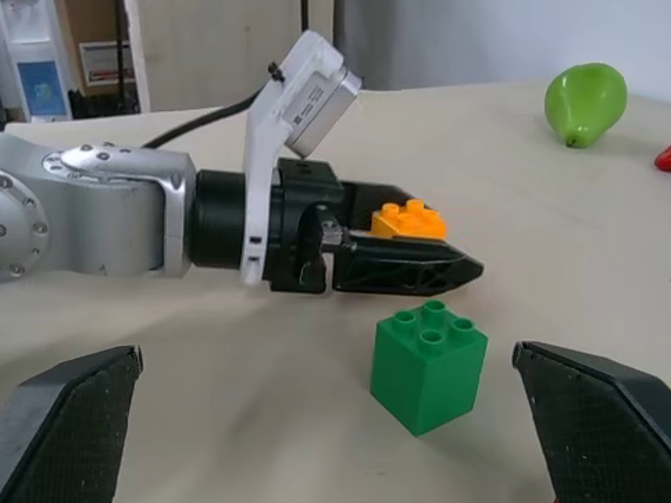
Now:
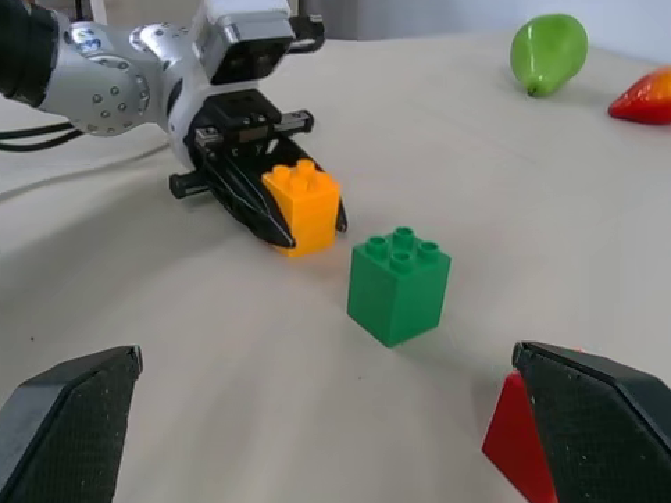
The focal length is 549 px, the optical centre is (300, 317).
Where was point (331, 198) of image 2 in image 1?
hidden
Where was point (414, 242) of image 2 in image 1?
[446, 319]
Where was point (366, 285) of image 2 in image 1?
[391, 366]
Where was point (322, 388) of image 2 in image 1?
[341, 484]
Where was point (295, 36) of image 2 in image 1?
moved
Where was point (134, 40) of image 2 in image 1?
moved
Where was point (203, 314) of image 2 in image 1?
[214, 390]
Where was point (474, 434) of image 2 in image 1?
out of view
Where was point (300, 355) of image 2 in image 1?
[317, 442]
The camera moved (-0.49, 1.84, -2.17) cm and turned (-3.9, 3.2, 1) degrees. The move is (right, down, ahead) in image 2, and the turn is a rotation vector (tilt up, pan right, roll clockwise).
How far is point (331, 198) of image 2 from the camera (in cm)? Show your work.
Same point in image 1: hidden, so can't triangulate
Estimated depth: about 30.2 cm
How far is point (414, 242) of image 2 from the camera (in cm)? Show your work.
Same point in image 1: (446, 319)
Lens distortion: small
With the camera's turn undone = (446, 319) rotated by (3.9, -3.2, -1) degrees = (414, 280)
Parallax in y = 280 - 242 = 38 px
Pixels from centre = 280 - 317 = -37 px
Depth = (focal length * move down - pixels from centre * move ahead) / parallax = (549 * 1.84 - (-37) * (-2.17)) / 38 = (1010.16 - 80.29) / 38 = 929.87 / 38 = 24.5 cm
